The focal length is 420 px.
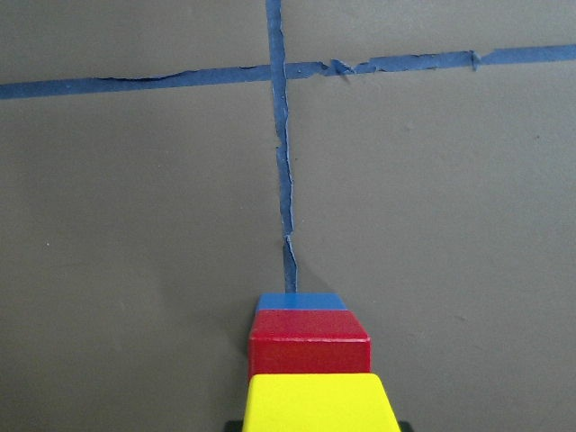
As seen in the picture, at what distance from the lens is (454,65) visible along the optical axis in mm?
269

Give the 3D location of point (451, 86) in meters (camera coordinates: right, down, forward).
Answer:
(0.105, -0.085, 0.269)

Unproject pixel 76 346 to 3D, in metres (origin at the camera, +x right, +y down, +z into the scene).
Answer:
(-0.137, 0.083, 0.272)

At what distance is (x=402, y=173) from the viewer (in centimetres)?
27.0

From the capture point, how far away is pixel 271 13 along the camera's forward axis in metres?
0.269

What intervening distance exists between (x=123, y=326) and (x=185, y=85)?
16.1 cm

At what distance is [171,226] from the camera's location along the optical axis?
10.67 inches

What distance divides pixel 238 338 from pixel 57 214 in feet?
0.468

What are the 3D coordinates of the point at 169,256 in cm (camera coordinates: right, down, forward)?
(-7.7, 2.5, 27.1)

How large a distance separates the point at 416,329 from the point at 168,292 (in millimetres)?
162

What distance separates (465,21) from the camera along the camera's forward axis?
0.269 m

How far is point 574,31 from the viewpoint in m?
0.269

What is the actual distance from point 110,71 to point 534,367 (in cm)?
33.5

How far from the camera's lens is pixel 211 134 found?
27.0cm

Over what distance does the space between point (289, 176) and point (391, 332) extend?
121mm

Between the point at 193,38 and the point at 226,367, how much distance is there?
0.702 ft

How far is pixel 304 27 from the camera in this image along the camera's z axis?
0.883 feet

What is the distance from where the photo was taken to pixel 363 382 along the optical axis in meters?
0.144
